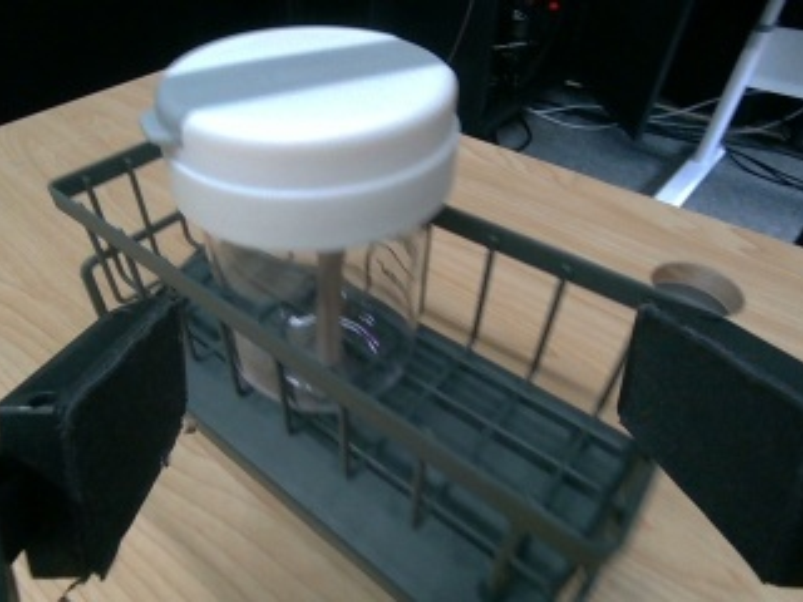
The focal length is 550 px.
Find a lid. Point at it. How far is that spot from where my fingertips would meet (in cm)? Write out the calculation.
Where the fingertips would meet: at (391, 332), depth: about 11.2 cm
Lid: at (302, 124), depth: about 12.0 cm
Forward = object depth - fingertip depth = 12.0 - 11.2 = 0.8 cm
Right of the fingertips: about -1.9 cm
Down from the fingertips: about -4.5 cm
Distance = sqrt(forward^2 + right^2 + down^2) = sqrt(0.8^2 + (-1.9)^2 + (-4.5)^2) = 4.9 cm
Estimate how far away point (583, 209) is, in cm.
38.4
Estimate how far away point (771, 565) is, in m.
0.067
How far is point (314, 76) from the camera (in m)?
0.139
